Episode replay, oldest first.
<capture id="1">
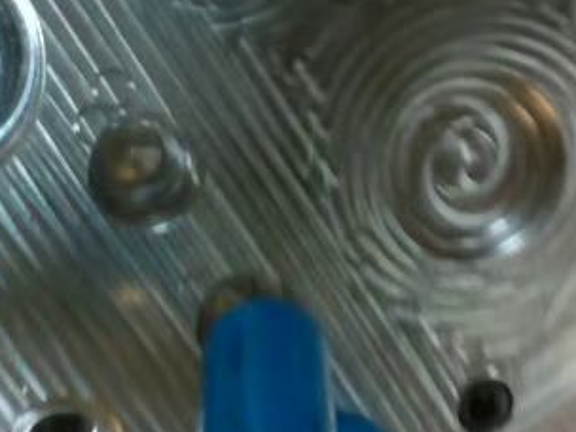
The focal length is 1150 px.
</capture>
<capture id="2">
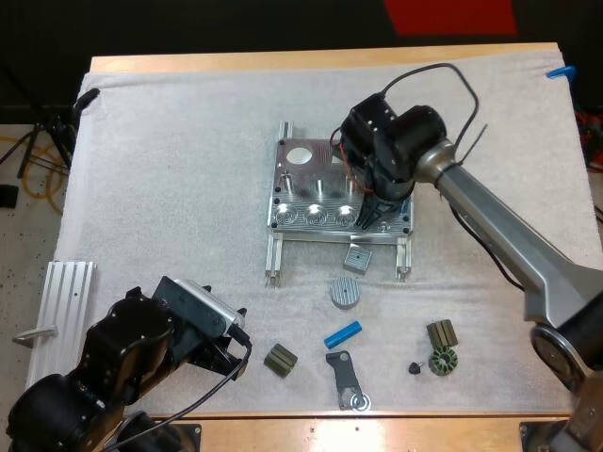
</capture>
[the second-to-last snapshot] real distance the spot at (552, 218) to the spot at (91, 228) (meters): 0.078
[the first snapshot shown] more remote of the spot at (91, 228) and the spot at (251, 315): spot at (91, 228)
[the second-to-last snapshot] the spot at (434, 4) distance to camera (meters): 0.187
